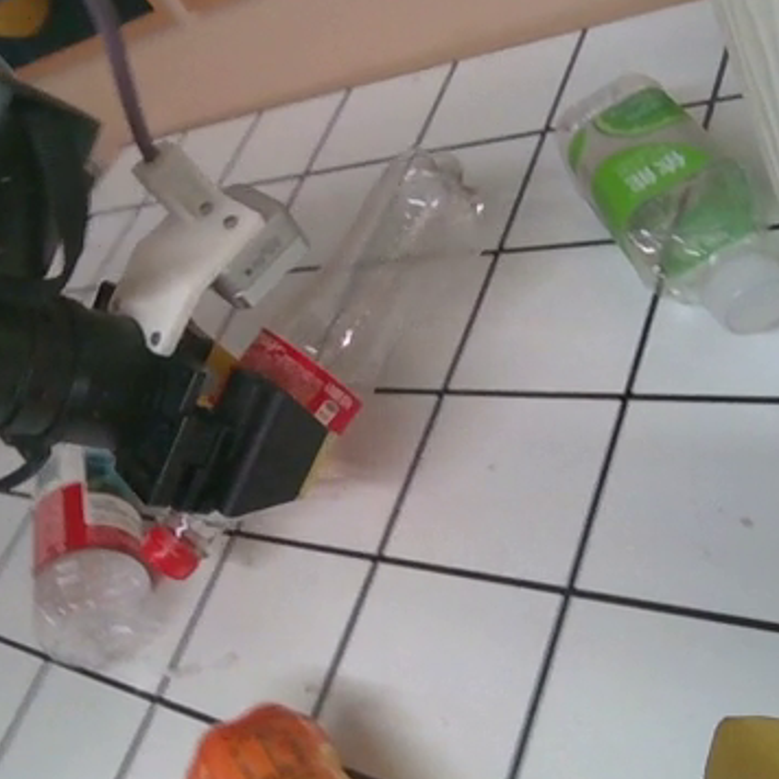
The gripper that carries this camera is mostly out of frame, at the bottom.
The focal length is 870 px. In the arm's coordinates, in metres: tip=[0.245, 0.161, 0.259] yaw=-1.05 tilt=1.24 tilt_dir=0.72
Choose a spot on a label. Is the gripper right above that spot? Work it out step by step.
Label: pixel (289, 364)
Spot straight below the gripper: below the picture
Error right in the picture ≈ -0.106 m
Error up in the picture ≈ 0.265 m
Picture right, in the arm's axes = (cos(yaw), sin(yaw)) = (cos(-1.05), sin(-1.05)) = (0.498, -0.867)
Picture up, in the arm's axes = (-sin(yaw), cos(yaw)) = (0.867, 0.498)
Move = error right · picture right + error up · picture up = -0.106 · (0.498, -0.867) + 0.265 · (0.867, 0.498) = (0.177, 0.224) m
Goal = tip + move = (0.245, 0.161) + (0.177, 0.224) = (0.422, 0.385) m
Length of the move = √(0.177² + 0.224²) = 0.285 m
Lined up (within 0.02 m)? 0.285 ≥ 0.02, so no
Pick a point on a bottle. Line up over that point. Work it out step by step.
Bottle: pixel (677, 204)
Spot straight below the gripper: below the picture
Error right in the picture ≈ 0.076 m
Error up in the picture ≈ 0.300 m
Picture right, in the arm's axes = (cos(yaw), sin(yaw)) = (cos(-1.05), sin(-1.05)) = (0.498, -0.867)
Picture up, in the arm's axes = (-sin(yaw), cos(yaw)) = (0.867, 0.498)
Move = error right · picture right + error up · picture up = 0.076 · (0.498, -0.867) + 0.300 · (0.867, 0.498) = (0.298, 0.084) m
Goal = tip + move = (0.245, 0.161) + (0.298, 0.084) = (0.543, 0.245) m
Length of the move = √(0.298² + 0.084²) = 0.310 m
Lined up to begin with (within 0.02 m)? 0.310 ≥ 0.02, so no
